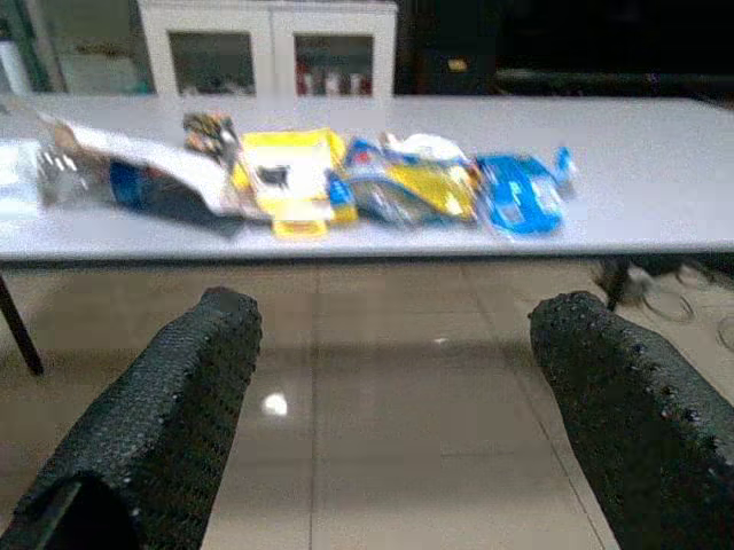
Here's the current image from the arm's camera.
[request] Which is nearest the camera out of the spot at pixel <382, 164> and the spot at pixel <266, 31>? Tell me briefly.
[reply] the spot at pixel <382, 164>
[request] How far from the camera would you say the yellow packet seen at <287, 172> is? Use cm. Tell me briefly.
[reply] 49.5 centimeters or so.
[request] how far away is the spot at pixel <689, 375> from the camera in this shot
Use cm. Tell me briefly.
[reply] 6.8 centimeters, roughly.
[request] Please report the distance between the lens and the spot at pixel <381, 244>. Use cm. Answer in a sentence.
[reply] The camera is 39.5 centimeters from the spot at pixel <381, 244>.
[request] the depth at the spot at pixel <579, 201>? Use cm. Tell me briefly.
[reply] Depth: 45.9 centimeters.
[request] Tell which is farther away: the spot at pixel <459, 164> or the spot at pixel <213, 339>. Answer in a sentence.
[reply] The spot at pixel <459, 164> is the more distant one.
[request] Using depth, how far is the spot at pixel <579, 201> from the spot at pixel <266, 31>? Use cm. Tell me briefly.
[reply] Approximately 110.7 centimeters.
